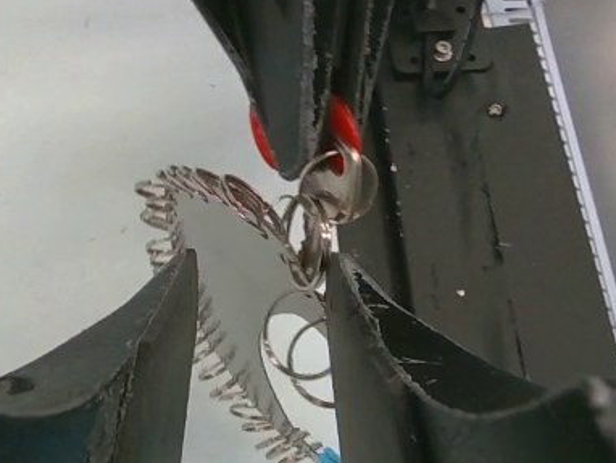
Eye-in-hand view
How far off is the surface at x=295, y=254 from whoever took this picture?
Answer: 15.0 centimeters.
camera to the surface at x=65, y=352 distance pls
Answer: 9.0 centimeters.
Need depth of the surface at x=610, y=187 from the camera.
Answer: 42.1 centimeters.
